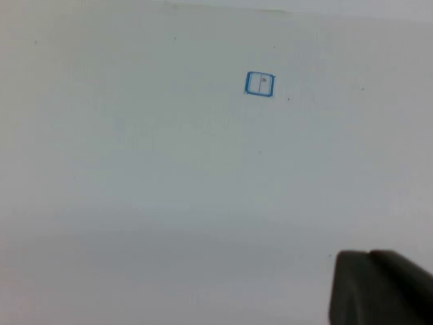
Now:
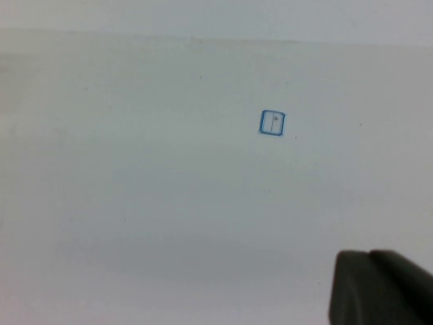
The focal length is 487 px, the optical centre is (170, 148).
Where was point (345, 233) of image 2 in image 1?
[358, 200]
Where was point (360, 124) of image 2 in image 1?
[362, 88]
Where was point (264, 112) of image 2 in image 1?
[250, 73]
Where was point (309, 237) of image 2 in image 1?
[315, 204]
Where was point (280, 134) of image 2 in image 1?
[269, 95]
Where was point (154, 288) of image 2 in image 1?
[113, 264]
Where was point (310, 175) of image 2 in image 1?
[309, 137]
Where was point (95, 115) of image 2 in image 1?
[43, 69]
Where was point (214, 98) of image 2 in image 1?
[190, 58]
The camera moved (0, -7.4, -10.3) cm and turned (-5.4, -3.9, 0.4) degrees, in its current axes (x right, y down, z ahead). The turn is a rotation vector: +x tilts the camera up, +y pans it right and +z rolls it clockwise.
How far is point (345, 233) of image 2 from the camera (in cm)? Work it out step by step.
In image 1: (358, 200)
Lens distortion: small
Without the rotation = (358, 200) rotated by (5.4, 3.9, -0.4) degrees = (396, 153)
Disparity in y = 153 − 233 = -80 px
Pixels from centre = 153 − 148 = 5 px
Depth = (focal length × move down − pixels from centre × move ahead) ÷ disparity = (487 × (-7.4) − 5 × (-10.3)) ÷ (-80) = (-3603.8 − (-51.5)) ÷ (-80) = -3552.3 ÷ (-80) = 44.4 cm
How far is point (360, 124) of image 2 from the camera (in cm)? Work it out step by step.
In image 1: (362, 88)
Lens distortion: small
Without the rotation = (362, 88) rotated by (5.4, 3.9, -0.4) degrees = (404, 37)
Disparity in y = 37 − 124 = -87 px
Pixels from centre = 37 − 148 = -111 px
Depth = (focal length × move down − pixels from centre × move ahead) ÷ disparity = (487 × (-7.4) − (-111) × (-10.3)) ÷ (-87) = (-3603.8 − 1143.3) ÷ (-87) = -4747.1 ÷ (-87) = 54.6 cm
